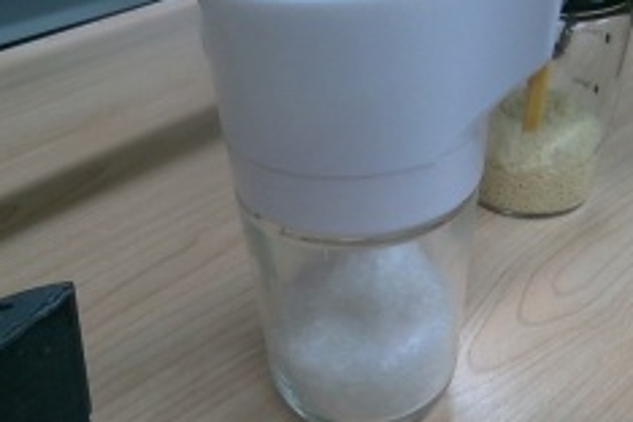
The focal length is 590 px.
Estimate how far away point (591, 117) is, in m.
0.23
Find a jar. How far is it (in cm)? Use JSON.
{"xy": [361, 296], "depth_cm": 13.9}
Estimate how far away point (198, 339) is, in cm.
21.7
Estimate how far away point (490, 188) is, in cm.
25.7
